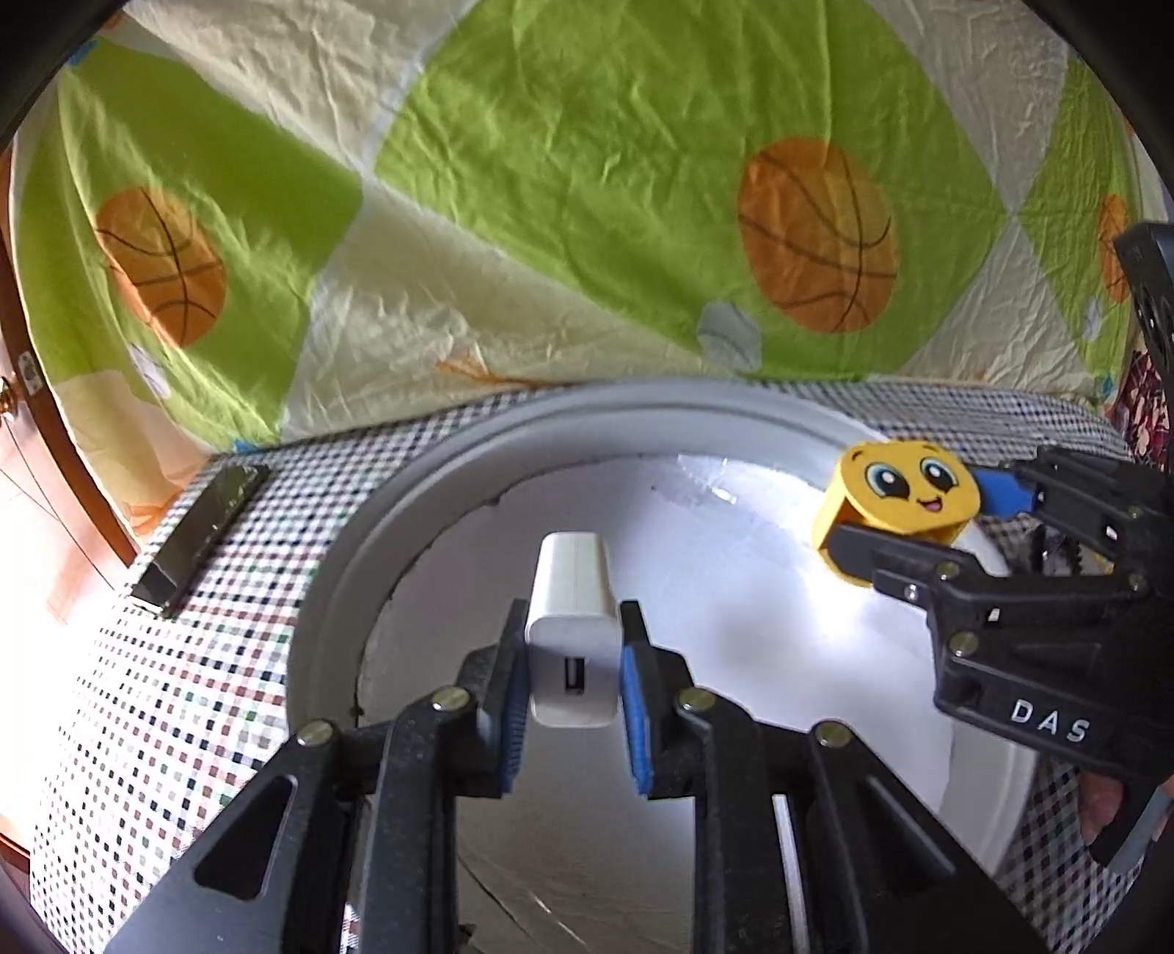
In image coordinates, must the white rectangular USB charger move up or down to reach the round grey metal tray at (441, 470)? up
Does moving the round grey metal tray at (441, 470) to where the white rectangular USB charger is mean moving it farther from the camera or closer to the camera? closer
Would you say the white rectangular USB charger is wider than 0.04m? Nope
